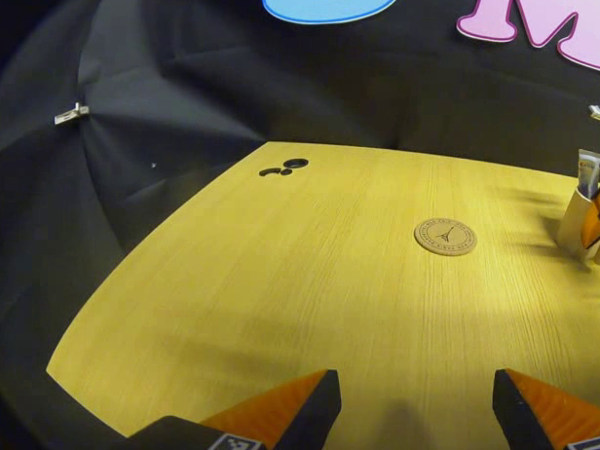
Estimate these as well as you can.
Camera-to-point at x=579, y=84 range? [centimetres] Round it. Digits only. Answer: 38
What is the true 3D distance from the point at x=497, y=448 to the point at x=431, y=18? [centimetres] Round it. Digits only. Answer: 71
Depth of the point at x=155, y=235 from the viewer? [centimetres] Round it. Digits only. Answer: 47
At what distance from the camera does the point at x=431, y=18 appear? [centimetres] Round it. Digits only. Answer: 43
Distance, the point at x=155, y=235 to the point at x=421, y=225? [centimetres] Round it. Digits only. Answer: 42
